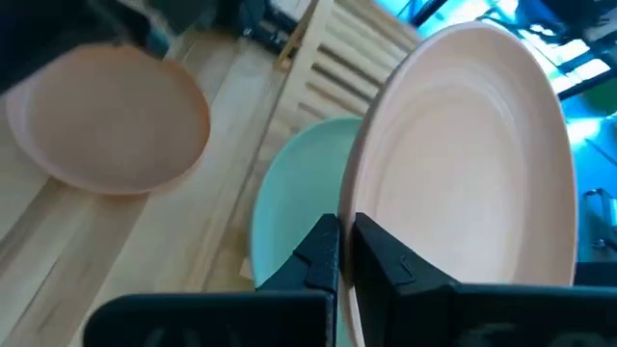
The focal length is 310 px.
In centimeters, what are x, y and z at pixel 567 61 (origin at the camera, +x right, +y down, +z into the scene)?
(208.1, -92.9, 254.0)

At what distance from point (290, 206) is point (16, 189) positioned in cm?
27.5

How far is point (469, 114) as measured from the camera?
0.527ft

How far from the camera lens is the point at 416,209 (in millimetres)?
150

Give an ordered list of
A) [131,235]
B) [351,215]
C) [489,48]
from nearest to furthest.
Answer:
[351,215] → [489,48] → [131,235]

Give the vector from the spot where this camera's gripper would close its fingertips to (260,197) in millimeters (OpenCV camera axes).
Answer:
(-43, -5, 79)

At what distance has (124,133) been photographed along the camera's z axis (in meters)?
0.350

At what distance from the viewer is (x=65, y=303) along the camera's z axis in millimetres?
278

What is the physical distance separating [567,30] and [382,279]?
111.09 inches

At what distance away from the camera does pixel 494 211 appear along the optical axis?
0.174 metres

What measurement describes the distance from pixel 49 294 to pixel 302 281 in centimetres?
32.8

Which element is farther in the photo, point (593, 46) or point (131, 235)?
point (593, 46)

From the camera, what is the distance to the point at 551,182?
18.2 cm

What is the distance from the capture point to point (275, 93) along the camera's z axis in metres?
0.476

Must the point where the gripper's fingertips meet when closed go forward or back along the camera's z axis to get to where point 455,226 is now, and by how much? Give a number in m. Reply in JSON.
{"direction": "forward", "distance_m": 0.053}

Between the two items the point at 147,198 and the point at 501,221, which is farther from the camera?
the point at 147,198

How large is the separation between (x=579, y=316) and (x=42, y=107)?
429 mm

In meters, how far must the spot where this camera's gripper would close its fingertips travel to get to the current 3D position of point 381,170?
0.037

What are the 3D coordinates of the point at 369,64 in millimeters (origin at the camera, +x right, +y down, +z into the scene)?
(60, -119, 336)

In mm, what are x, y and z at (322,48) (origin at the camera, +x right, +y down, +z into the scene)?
(8, -123, 307)

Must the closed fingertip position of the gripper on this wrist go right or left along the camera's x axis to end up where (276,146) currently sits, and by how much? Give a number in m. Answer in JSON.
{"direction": "left", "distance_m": 0.040}

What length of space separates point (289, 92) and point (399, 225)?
16.6 centimetres

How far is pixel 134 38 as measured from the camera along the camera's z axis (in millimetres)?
230

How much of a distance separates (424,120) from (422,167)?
22 mm

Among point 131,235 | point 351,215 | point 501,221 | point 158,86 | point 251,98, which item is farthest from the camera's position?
point 251,98

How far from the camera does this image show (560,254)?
0.587 feet

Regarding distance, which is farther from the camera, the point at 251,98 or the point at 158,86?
the point at 251,98
